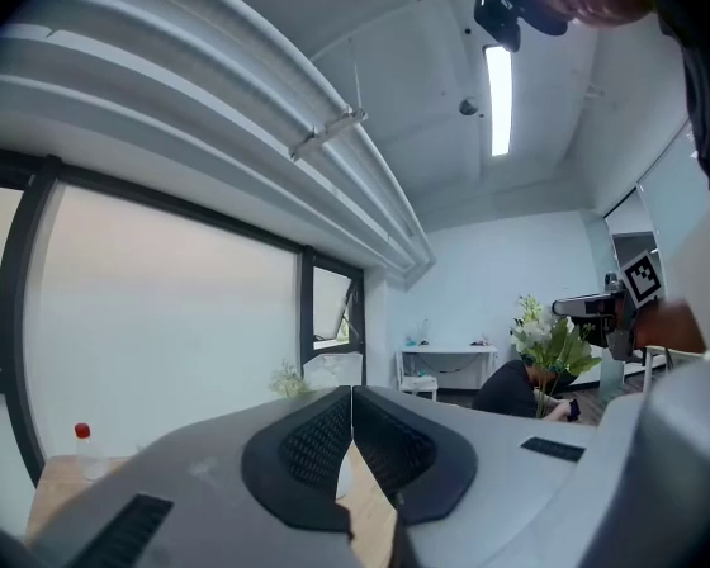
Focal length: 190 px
please estimate depth for the spot at (427, 173)
A) 2.43 m
B) 16.92 m
C) 8.87 m
D) 4.65 m
A
Estimate depth: the spot at (244, 351).
A) 2.78 m
B) 1.01 m
C) 1.68 m
B
How far is the spot at (365, 226) from me, looking through this camera?
A) 5.02 m
B) 2.90 m
C) 1.67 m
D) 8.70 m
C
Could you tell me how far apart the spot at (462, 271) and the spot at (288, 313) really are?
A) 2.34 m
B) 4.83 m
A
